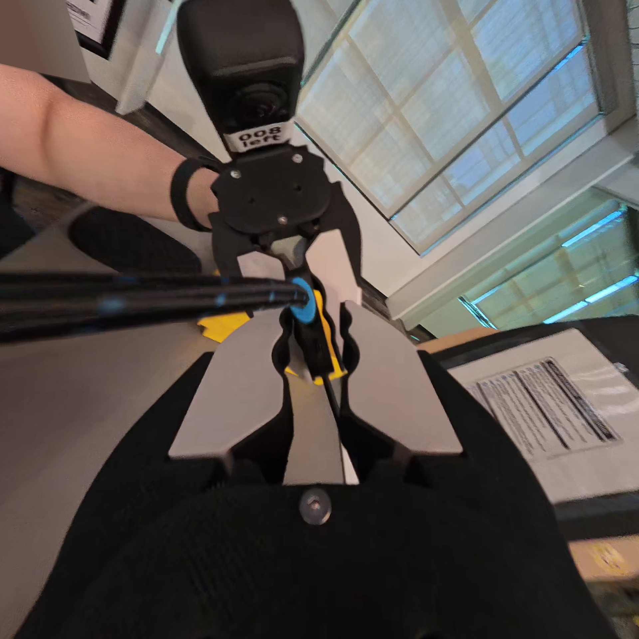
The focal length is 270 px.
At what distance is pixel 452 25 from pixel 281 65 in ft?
10.480

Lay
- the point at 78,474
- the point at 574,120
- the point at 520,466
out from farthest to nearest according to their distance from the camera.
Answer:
the point at 574,120
the point at 78,474
the point at 520,466

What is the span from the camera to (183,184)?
0.811 feet

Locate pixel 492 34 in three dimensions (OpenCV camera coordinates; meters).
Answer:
(1.396, -2.303, 2.168)

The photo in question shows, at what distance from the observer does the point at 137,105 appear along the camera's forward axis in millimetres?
2121

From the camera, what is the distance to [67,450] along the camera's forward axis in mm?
261

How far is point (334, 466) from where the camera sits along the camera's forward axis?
1.590 ft

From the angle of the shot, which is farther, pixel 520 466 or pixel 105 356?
pixel 105 356

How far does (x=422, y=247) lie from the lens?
11.453ft

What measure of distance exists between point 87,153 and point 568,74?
3.811 m

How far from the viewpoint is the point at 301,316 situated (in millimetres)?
128

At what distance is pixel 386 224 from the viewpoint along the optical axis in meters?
3.171

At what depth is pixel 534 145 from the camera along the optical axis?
2771mm

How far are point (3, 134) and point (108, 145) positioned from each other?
3.43 inches

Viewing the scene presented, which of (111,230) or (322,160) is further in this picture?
(111,230)

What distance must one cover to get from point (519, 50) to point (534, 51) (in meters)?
0.149

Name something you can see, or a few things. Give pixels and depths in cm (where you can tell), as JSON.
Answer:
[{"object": "blue collar", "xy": [301, 306], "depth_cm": 10.5}, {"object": "switch", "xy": [311, 345], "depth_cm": 14.6}, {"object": "cable", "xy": [138, 297]}]

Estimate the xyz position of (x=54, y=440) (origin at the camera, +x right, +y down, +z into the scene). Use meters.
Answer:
(-0.256, 0.117, 0.258)
